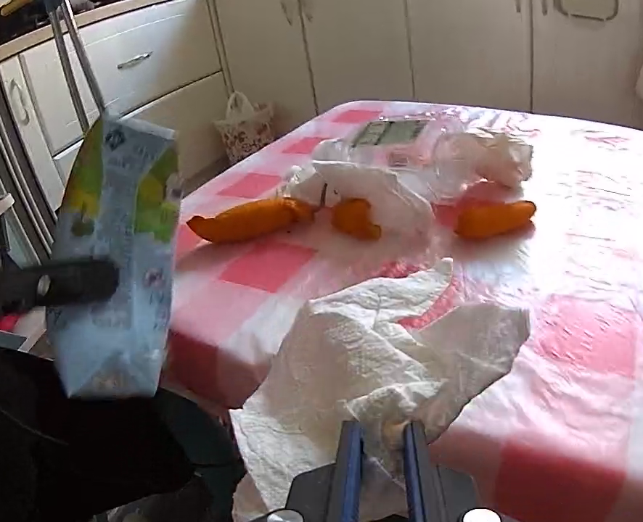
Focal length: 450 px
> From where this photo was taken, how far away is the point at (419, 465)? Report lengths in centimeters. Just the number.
9.0
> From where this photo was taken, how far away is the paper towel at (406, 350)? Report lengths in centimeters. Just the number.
13.5
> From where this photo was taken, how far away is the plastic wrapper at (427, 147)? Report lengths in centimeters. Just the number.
30.0
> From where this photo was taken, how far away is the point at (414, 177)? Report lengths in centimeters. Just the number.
31.0
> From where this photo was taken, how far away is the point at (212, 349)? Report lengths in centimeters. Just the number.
25.2
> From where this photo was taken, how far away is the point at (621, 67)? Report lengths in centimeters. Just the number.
90.1
